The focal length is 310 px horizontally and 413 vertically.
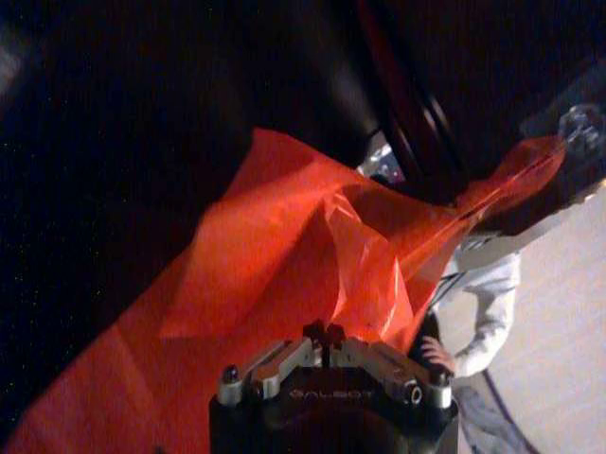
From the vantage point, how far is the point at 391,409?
0.405 feet

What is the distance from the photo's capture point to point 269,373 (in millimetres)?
130

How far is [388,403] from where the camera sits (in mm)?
126

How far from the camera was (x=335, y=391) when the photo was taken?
13.2 cm

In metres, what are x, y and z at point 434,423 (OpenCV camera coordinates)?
(0.048, 0.054, 0.115)

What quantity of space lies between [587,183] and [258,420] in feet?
0.823

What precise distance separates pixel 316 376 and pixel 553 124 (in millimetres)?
231

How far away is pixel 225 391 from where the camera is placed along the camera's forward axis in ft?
0.402

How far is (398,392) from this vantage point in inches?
4.99

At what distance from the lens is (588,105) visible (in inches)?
8.36

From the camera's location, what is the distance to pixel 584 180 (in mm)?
216

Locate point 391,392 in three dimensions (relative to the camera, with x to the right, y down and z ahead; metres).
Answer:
(0.035, 0.051, 0.128)

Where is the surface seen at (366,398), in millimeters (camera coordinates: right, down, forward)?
(25, 53, 129)

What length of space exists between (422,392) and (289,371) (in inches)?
2.31

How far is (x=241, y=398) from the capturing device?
0.126 m

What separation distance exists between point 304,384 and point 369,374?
1.21 inches
